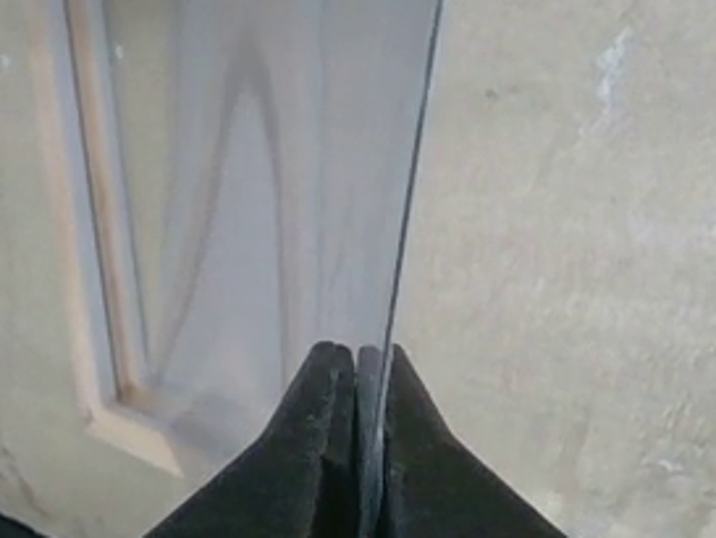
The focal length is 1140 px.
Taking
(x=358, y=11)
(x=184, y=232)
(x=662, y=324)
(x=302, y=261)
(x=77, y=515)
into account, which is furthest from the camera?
(x=77, y=515)

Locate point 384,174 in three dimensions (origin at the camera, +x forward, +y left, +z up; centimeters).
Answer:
(32.9, -0.8, 2.7)

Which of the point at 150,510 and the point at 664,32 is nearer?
the point at 664,32

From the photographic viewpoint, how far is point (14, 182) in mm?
457

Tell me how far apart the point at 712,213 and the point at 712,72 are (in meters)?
0.03

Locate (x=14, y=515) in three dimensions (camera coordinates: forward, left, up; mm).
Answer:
(554, 166, -119)

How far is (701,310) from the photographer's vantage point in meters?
0.28

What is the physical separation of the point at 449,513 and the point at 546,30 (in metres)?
0.21

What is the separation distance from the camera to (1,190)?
0.47 meters

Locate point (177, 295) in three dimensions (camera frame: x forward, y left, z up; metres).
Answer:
(0.413, 0.065, -0.009)

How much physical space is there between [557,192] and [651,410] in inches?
2.42

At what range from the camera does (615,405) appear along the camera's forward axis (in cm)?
30.2

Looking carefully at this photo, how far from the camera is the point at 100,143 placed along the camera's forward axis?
413mm

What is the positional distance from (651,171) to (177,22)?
0.17m

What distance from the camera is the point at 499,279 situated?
31.4 cm

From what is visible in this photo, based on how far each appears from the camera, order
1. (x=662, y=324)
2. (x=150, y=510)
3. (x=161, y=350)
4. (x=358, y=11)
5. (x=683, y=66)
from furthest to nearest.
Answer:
(x=150, y=510), (x=161, y=350), (x=358, y=11), (x=662, y=324), (x=683, y=66)

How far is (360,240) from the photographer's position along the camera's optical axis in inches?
13.47

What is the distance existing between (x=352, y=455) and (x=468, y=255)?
218 millimetres

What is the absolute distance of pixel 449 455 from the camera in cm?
10.2

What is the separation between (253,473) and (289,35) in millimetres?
252

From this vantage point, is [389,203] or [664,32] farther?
[389,203]

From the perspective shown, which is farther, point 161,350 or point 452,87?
point 161,350

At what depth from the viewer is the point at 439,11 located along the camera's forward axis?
0.968 ft
